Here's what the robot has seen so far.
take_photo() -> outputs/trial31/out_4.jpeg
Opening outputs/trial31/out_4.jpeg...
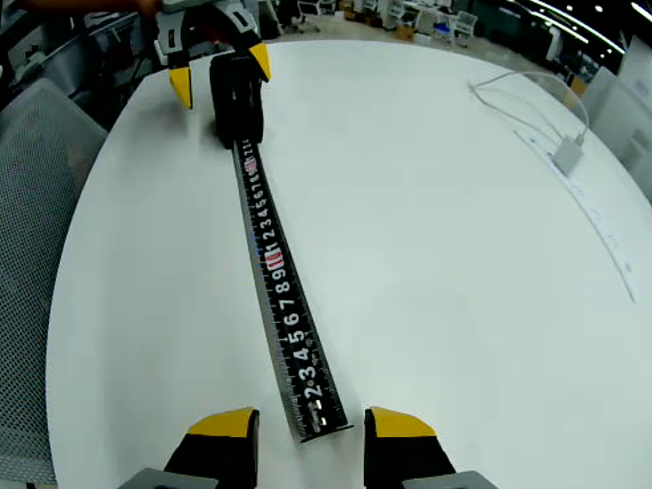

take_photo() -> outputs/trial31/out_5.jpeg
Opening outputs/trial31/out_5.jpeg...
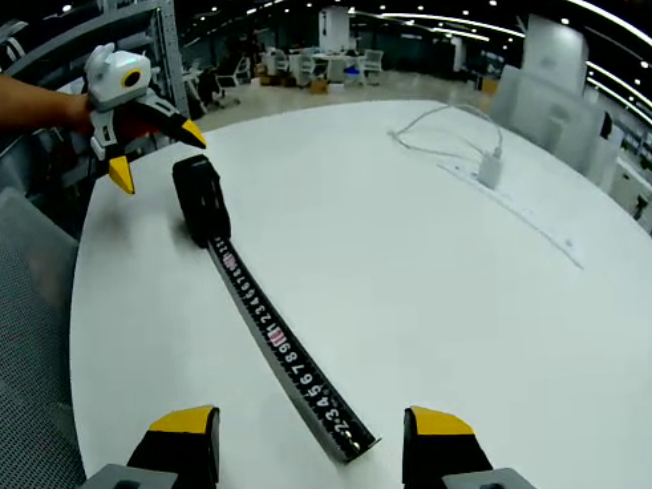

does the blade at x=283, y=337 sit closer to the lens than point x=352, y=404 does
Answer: no
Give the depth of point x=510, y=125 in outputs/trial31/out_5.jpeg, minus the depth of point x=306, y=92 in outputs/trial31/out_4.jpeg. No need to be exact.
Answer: 51cm
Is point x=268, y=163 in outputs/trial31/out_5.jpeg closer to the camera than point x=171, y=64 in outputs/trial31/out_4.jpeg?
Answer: no
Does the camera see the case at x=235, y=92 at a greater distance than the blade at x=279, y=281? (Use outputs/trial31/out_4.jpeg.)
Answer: yes
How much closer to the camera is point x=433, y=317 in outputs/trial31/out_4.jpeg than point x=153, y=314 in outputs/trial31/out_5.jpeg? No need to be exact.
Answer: 5cm
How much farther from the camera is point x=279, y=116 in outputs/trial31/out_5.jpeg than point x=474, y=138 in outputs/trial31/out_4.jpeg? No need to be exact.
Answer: 36cm
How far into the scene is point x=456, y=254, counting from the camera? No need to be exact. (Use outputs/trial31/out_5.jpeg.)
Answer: 28cm
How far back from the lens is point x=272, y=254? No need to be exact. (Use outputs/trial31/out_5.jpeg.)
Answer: 27cm
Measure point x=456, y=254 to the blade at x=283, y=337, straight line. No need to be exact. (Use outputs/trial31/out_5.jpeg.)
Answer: 20cm
